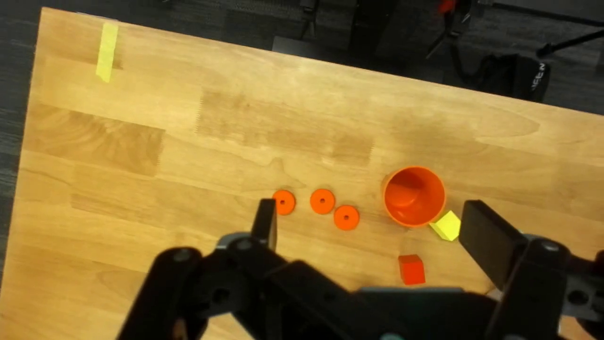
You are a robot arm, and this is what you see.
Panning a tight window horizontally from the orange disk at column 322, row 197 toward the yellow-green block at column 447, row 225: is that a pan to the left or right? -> right
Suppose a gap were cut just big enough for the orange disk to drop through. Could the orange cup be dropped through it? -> no
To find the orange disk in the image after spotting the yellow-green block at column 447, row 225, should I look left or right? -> left
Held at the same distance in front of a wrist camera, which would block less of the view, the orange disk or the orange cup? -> the orange disk
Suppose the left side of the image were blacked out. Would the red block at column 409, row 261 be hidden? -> no
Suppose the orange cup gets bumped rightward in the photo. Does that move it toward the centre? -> no
